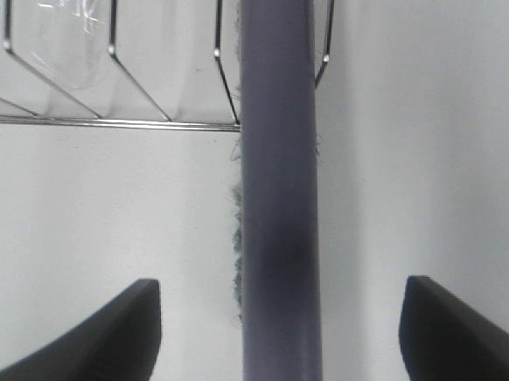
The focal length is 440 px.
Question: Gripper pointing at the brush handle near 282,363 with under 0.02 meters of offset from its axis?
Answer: No

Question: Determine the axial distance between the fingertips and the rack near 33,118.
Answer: 0.17 meters

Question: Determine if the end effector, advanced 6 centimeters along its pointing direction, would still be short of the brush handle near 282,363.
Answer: No

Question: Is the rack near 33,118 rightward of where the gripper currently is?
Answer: No

